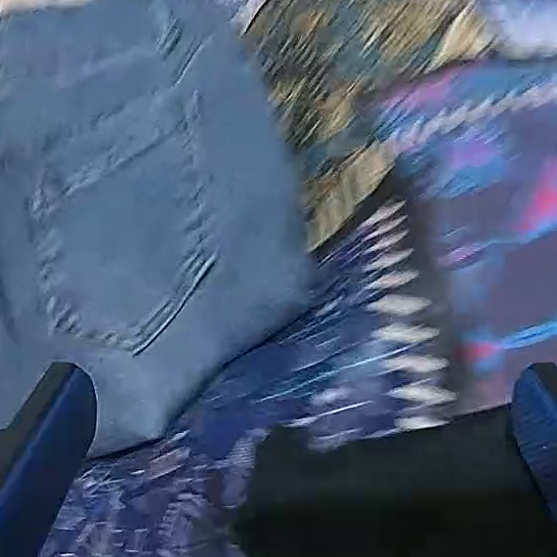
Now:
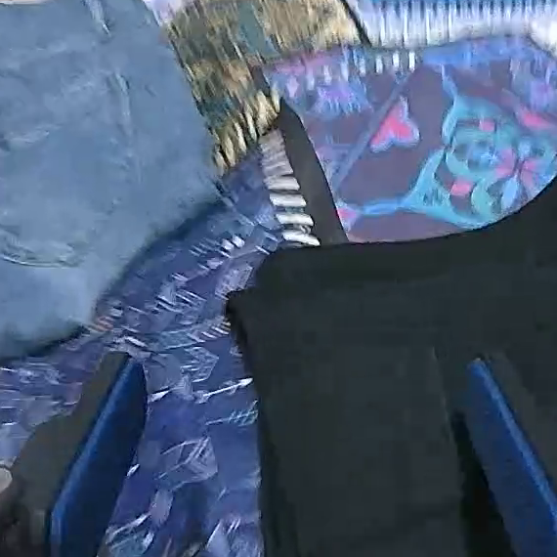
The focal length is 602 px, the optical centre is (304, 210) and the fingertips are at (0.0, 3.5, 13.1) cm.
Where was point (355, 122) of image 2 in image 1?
[493, 197]
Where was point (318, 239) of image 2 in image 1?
[448, 394]
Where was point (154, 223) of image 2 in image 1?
[230, 329]
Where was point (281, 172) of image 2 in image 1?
[396, 284]
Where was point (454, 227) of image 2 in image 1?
out of view
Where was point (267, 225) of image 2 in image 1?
[375, 369]
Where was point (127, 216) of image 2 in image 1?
[197, 307]
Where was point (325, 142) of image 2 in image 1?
[454, 230]
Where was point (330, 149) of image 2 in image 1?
[461, 241]
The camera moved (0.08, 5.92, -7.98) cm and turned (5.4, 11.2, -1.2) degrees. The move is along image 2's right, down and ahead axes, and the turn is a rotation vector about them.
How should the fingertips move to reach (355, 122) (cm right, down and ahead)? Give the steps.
In image 1: (493, 197)
Lens distortion: small
With the camera's turn undone = (493, 197) rotated by (-5.4, -11.2, 1.2) degrees = (370, 256)
Disparity in y = 256 - 122 = 134 px
Pixels from centre = 256 - 210 = 46 px
Depth = (focal length * move down - pixels from centre * move ahead) / disparity = (602 * 5.92 - 46 * (-7.98)) / 134 = (3563.84 - (-367.08)) / 134 = 3930.92 / 134 = 29.3 cm
Right of the camera = (x - centre x) * depth / focal length = (355 - 304) * 29.3 / 602 = 2.5 cm
Down from the camera = (y - centre y) * depth / focal length = (122 - 210) * 29.3 / 602 = -4.3 cm
From the fingertips = (right, down, depth) - fingertips = (2.5, -4.3, 29.3) - (0.0, 3.5, 13.1) = (2.5, -7.8, 16.2) cm
Between the fingers? no
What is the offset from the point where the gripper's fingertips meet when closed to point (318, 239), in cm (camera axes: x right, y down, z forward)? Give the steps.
In image 1: (448, 394)
Lens distortion: significant, but it mostly cancels in the depth
With the camera's turn undone = (448, 394) rotated by (-5.4, -11.2, 1.2) degrees = (326, 454)
Disparity in y = 454 - 239 = 215 px
Pixels from centre = 454 - 210 = 244 px
Depth = (focal length * move down - pixels from centre * move ahead) / disparity = (602 * 5.92 - 244 * (-7.98)) / 215 = (3563.84 - (-1947.12)) / 215 = 5510.96 / 215 = 25.6 cm
Right of the camera = (x - centre x) * depth / focal length = (318 - 304) * 25.6 / 602 = 0.6 cm
Down from the camera = (y - centre y) * depth / focal length = (239 - 210) * 25.6 / 602 = 1.2 cm
From the fingertips = (right, down, depth) - fingertips = (0.6, 1.2, 25.6) - (0.0, 3.5, 13.1) = (0.6, -2.3, 12.5) cm
Between the fingers? no
